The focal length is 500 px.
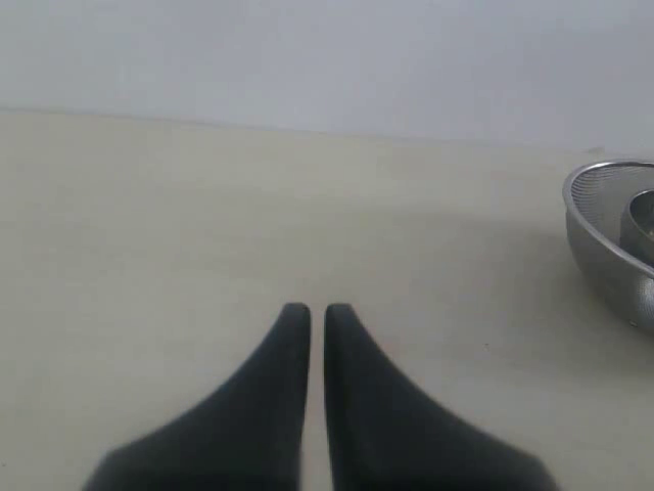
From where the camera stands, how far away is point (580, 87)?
605 millimetres

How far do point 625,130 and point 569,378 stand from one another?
431 mm

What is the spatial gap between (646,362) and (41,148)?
60.8cm

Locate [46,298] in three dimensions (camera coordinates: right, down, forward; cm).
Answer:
(-19.8, 5.3, 36.0)

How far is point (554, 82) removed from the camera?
1.986ft

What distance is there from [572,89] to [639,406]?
16.46 inches

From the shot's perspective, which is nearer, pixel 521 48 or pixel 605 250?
pixel 605 250

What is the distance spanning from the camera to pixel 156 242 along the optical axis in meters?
0.424

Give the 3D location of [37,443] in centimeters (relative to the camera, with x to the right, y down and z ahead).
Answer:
(-15.1, 11.6, 26.6)

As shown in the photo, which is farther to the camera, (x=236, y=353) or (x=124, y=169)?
(x=124, y=169)

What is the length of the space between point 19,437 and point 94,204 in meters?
0.248

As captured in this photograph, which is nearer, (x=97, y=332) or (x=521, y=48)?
(x=97, y=332)

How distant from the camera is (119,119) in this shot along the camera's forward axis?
0.660 metres

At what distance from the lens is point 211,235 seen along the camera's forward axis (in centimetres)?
43.8

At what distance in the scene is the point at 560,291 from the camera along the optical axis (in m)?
0.396

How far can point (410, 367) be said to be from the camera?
1.060ft

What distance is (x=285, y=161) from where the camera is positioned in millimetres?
578

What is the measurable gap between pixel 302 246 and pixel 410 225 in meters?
0.107

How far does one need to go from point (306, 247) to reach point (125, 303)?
149 mm

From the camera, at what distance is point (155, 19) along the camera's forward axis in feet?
1.999

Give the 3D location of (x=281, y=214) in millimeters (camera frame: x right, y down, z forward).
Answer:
(-42, -8, 475)
